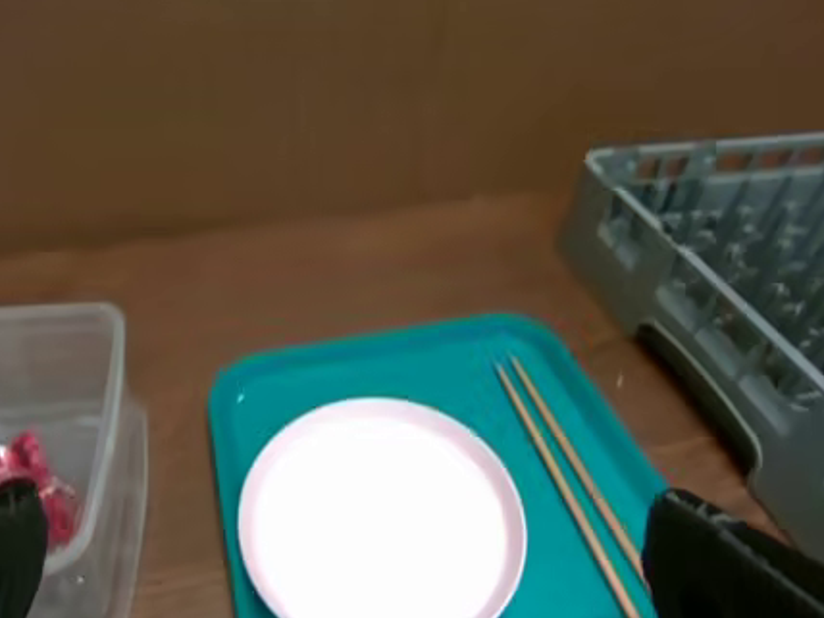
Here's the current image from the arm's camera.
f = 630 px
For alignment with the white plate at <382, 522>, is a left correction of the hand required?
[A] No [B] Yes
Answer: [A]
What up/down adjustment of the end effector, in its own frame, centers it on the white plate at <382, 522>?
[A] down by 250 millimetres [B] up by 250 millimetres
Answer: [A]
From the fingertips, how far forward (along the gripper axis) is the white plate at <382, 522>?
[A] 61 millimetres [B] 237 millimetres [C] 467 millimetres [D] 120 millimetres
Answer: [B]
